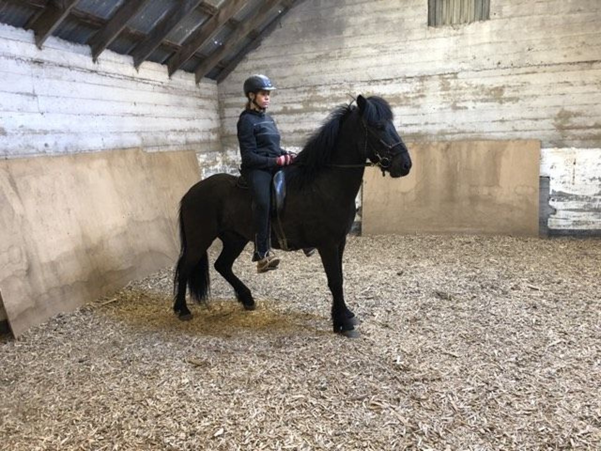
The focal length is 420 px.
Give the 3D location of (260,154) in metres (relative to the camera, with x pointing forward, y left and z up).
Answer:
(3.15, 0.30, 0.53)

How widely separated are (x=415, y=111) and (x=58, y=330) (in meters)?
5.37

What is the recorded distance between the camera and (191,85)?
6.55 meters

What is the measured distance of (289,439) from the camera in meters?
2.04

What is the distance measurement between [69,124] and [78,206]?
3.06ft

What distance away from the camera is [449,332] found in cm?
315

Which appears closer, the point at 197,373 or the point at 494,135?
the point at 197,373

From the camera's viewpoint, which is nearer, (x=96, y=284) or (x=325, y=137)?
(x=325, y=137)

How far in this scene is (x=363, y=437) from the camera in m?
2.04

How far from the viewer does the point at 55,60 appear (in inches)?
166

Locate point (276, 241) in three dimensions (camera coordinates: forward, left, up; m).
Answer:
(3.35, 0.19, -0.13)

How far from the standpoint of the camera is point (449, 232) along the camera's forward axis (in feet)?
20.4

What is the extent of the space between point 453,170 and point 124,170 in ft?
14.6

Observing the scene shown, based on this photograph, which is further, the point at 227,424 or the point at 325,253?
the point at 325,253

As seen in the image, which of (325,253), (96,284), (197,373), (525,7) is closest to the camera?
(197,373)

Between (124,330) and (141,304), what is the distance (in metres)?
0.62

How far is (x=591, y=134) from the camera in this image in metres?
5.71

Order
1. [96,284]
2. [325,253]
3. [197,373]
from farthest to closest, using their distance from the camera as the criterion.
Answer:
[96,284]
[325,253]
[197,373]

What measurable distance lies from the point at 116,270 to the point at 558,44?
6189 millimetres

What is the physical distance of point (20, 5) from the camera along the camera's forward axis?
144 inches

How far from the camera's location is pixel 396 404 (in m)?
2.28

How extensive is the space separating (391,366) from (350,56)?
5.16 metres

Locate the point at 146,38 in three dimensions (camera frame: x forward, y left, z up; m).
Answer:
(5.12, 1.87, 2.27)
